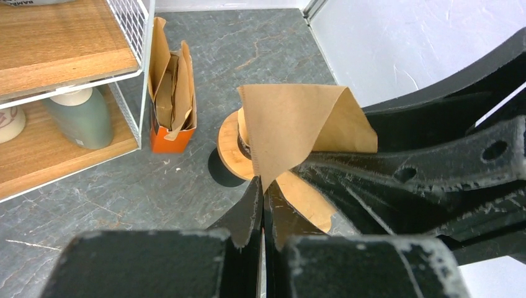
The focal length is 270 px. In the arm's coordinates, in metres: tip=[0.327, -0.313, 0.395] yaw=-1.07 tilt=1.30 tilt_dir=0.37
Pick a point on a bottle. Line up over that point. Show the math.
Bottle: at (77, 108)
Going straight down, the gripper lands at: (172, 234)
Offset right in the image ~ -0.150 m
Offset up in the image ~ 0.134 m
Image right, in the arm's axes = (cos(yaw), sin(yaw)) = (cos(-1.07), sin(-1.07)) = (0.480, -0.877)
Image up, in the arm's axes = (-sin(yaw), cos(yaw)) = (0.877, 0.480)
Move = offset right * image right + offset up * image up = -0.150 * (0.480, -0.877) + 0.134 * (0.877, 0.480) = (0.046, 0.196) m
New position = tip + move = (0.327, -0.313) + (0.046, 0.196) = (0.373, -0.117) m
Distance to move = sqrt(0.046**2 + 0.196**2) = 0.201 m
Already lined up (within 0.02 m)? 0.201 >= 0.02, so no
